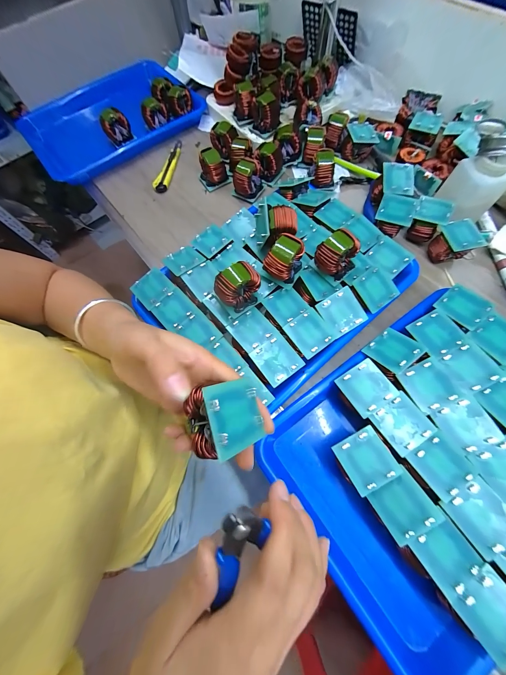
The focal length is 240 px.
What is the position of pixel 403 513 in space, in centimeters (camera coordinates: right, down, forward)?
(13.1, 15.4, 21.0)

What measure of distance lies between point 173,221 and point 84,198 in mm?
1269

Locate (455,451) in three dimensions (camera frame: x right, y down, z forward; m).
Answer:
(0.193, 0.109, 0.228)

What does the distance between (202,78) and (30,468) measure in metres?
0.693

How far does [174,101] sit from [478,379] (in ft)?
2.235

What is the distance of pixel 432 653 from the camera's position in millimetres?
206

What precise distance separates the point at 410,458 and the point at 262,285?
24.1cm

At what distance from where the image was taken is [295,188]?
35.8cm

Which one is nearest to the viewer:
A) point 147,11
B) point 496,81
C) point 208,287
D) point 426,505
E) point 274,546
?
point 274,546

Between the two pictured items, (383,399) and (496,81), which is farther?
(496,81)

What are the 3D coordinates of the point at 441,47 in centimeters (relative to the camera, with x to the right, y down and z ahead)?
(32.2, -49.5, 40.9)

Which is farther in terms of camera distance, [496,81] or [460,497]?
[496,81]

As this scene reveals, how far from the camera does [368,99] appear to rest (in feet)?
1.405

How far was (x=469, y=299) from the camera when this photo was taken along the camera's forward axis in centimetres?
28.1

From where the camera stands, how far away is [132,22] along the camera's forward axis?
1.785 feet

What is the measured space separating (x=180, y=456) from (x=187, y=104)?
0.666 m

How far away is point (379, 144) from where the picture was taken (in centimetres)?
43.2

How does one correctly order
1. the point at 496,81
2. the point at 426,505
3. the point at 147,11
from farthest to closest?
1. the point at 147,11
2. the point at 496,81
3. the point at 426,505

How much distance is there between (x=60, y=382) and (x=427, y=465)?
1.094 feet

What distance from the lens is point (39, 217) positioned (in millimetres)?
1216

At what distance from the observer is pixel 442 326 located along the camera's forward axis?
0.270 metres

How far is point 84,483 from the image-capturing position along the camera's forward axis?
0.635ft
